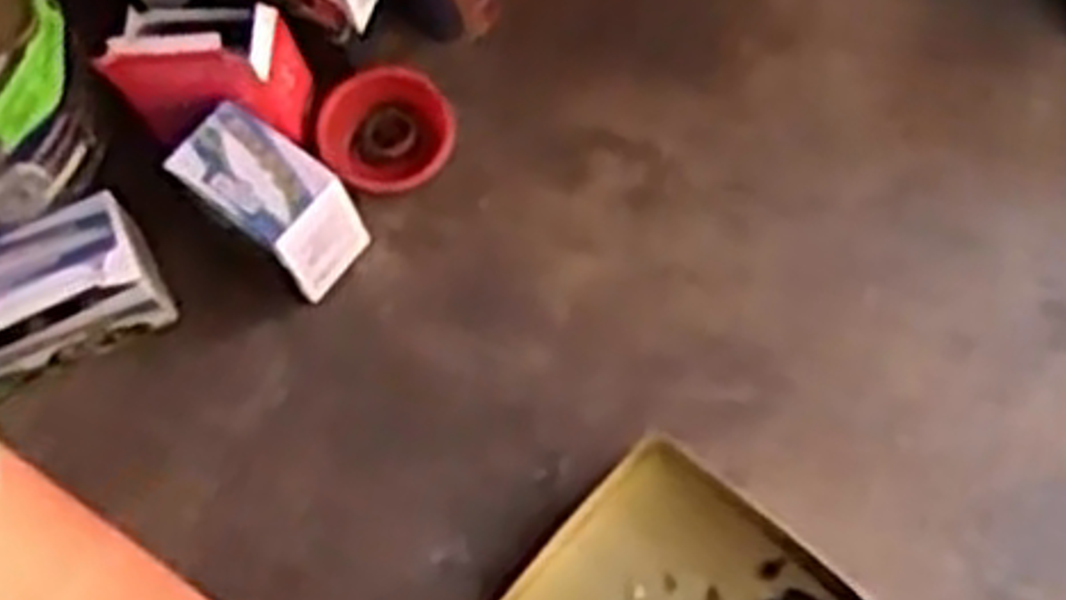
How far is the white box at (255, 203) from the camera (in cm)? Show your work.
Edge pixels: (197, 124), (353, 265)
Real size ≈ 17.8 cm
Size in the image = √((353 - 197)² + (265 - 124)²) = 210 px
Focal length ≈ 1630 px
Depth = focal length × real size / size in the image = 1630 × 17.8 / 210 = 138.2 cm
